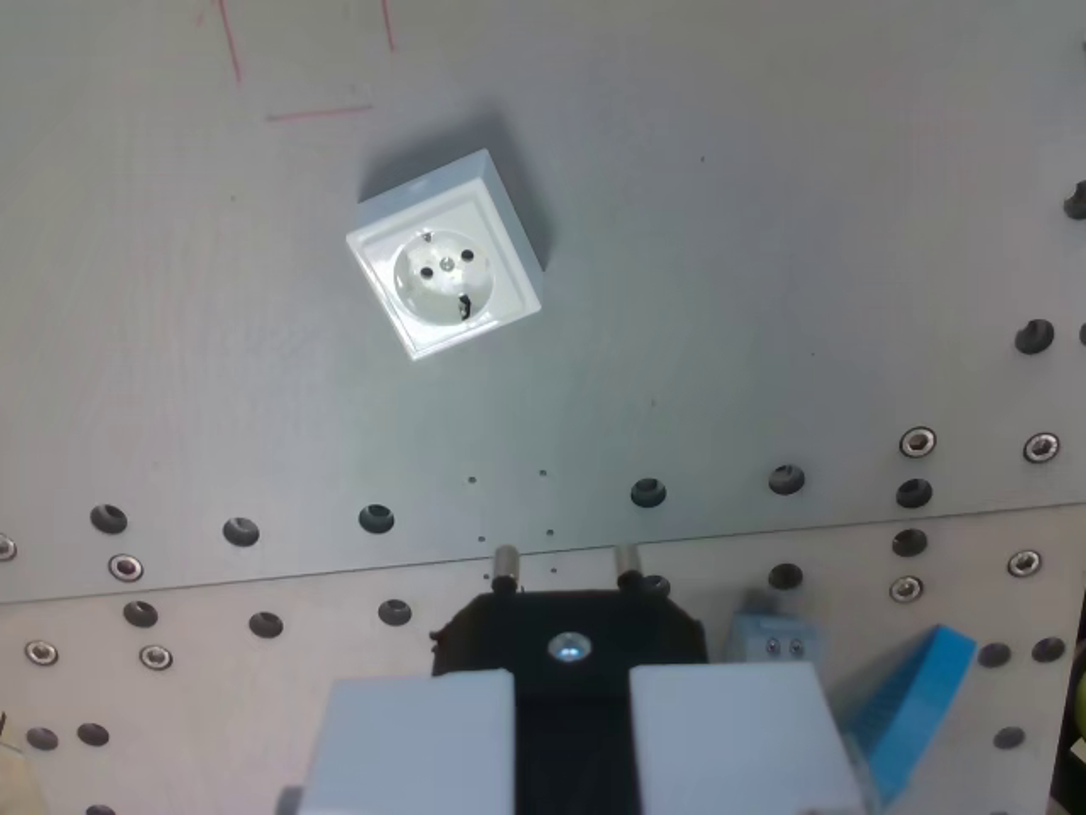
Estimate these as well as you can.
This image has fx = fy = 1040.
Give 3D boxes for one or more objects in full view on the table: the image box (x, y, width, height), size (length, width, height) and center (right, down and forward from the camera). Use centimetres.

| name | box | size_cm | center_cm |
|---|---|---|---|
| white power socket | [348, 149, 193, 209] | [6.3, 6.2, 5.1] | [-3.8, -6.7, 43.9] |
| blue plastic block | [845, 627, 131, 180] | [9.0, 2.8, 3.9] | [20.0, 16.3, 56.5] |

